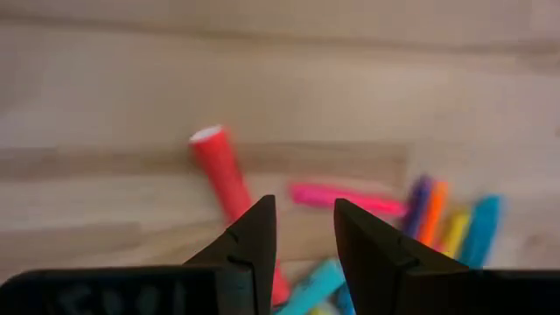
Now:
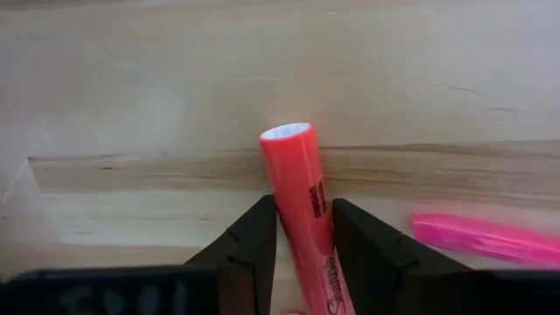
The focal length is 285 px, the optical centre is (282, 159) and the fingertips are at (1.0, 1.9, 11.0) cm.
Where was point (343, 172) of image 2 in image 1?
[246, 159]
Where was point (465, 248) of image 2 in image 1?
[320, 202]
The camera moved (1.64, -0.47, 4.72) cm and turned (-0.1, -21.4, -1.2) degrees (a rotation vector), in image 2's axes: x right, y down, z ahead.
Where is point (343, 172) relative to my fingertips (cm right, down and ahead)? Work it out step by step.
In image 1: (246, 159)
Lens distortion: small
Without the rotation = (246, 159) rotated by (0.1, 21.4, 1.2) degrees = (354, 159)
Disparity in y = 159 − 172 = -13 px
Pixels from centre = 159 − 159 = 0 px
Depth = (focal length × move down − pixels from centre × move ahead) ÷ disparity = (285 × (-0.47) − 0 × 4.72) ÷ (-13) = (-133.95 − 0) ÷ (-13) = -133.95 ÷ (-13) = 10.3 cm
Right of the camera = (x − centre x) × depth ÷ focal length = (343 − 282) × 10.3 ÷ 285 = 2.2 cm
Down from the camera = (y − centre y) × depth ÷ focal length = (172 − 159) × 10.3 ÷ 285 = 0.5 cm
Offset = (right, down, depth) − fingertips = (2.2, 0.5, 10.3) − (1.0, 1.9, 11.0) = (1.2, -1.4, -0.7) cm
Between the fingers? maybe
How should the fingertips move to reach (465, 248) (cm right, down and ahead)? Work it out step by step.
In image 1: (320, 202)
Lens distortion: small
Without the rotation = (320, 202) rotated by (0.1, 21.4, 1.2) degrees = (439, 209)
Disparity in y = 209 − 248 = -39 px
Pixels from centre = 209 − 159 = 50 px
Depth = (focal length × move down − pixels from centre × move ahead) ÷ disparity = (285 × (-0.47) − 50 × 4.72) ÷ (-39) = (-133.95 − 236) ÷ (-39) = -369.95 ÷ (-39) = 9.5 cm
Right of the camera = (x − centre x) × depth ÷ focal length = (465 − 282) × 9.5 ÷ 285 = 6.1 cm
Down from the camera = (y − centre y) × depth ÷ focal length = (248 − 159) × 9.5 ÷ 285 = 3.0 cm
Offset = (right, down, depth) − fingertips = (6.1, 3.0, 9.5) − (1.0, 1.9, 11.0) = (5.1, 1.1, -1.5) cm
Between the fingers? no
